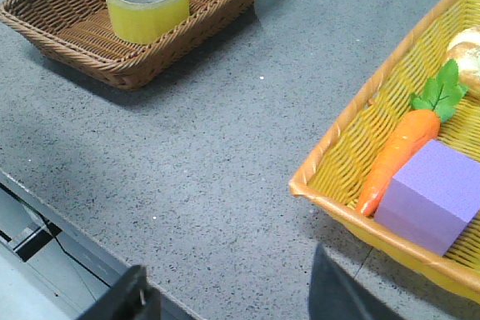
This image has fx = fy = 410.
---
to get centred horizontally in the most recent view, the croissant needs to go left.
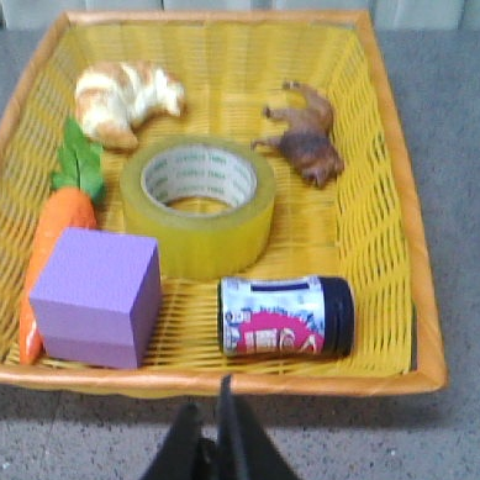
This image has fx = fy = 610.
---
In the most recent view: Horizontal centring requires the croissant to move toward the right.
